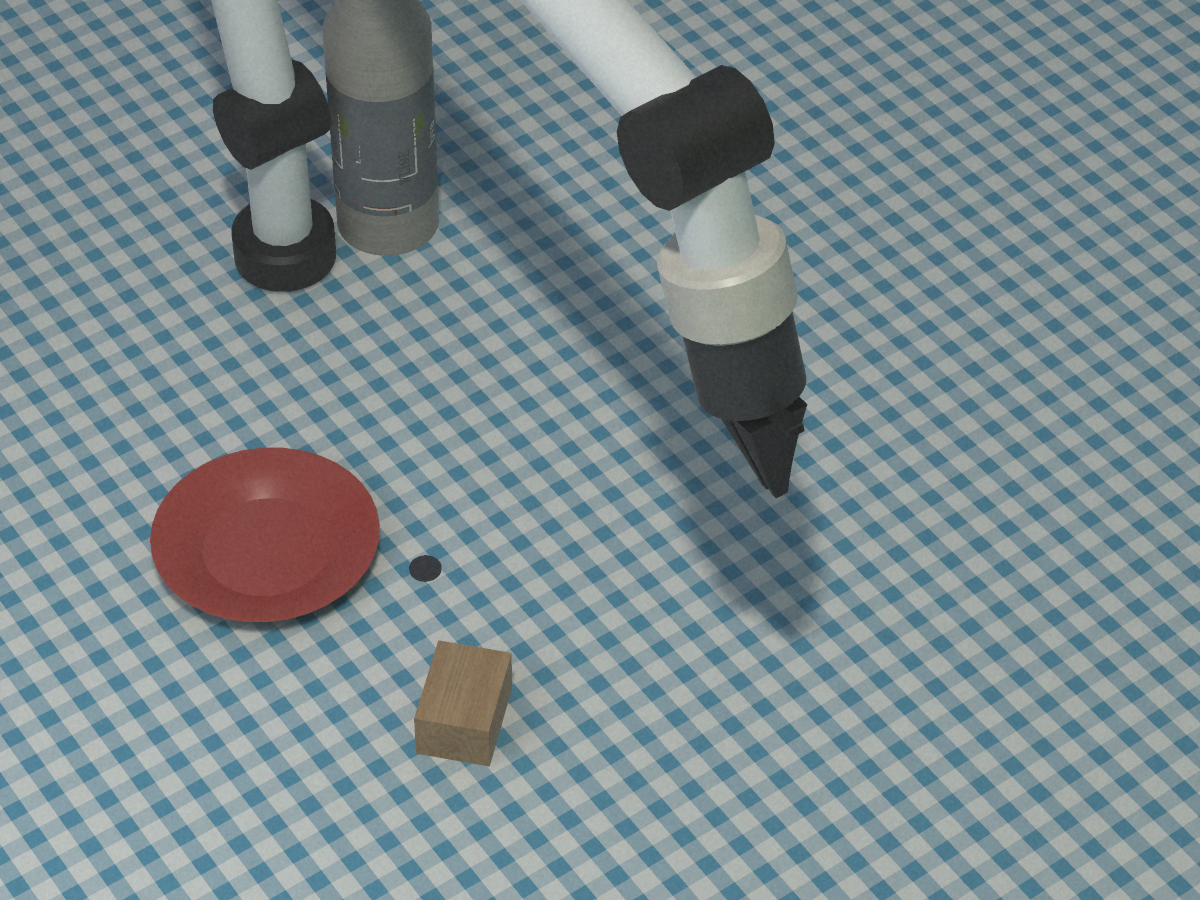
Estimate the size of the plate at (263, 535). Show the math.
Physical size: about 15.1 cm
Opposite edges: (151, 535), (378, 535)
Size in the image = 378 - 151 = 227 px
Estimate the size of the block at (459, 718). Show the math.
Physical size: about 7.3 cm
Opposite edges: (453, 759), (472, 646)
Size in the image = sqrt((472 - 453)^2 + (759 - 646)^2) = 115 px
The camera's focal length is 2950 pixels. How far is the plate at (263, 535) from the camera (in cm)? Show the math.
Depth = focal length * physical size / size in the image = 2950 * 15.1 / 227 = 196.2 cm
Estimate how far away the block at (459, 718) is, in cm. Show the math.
Depth = focal length * physical size / size in the image = 2950 * 7.3 / 115 = 187.3 cm
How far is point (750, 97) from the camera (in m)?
1.543
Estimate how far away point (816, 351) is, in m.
2.110
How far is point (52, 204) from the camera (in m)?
2.203
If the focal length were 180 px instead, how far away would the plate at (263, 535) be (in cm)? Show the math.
Depth = focal length * physical size / size in the image = 180 * 15.1 / 227 = 12.0 cm
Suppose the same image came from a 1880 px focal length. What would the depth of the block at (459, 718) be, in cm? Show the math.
Depth = focal length * physical size / size in the image = 1880 * 7.3 / 115 = 119.3 cm
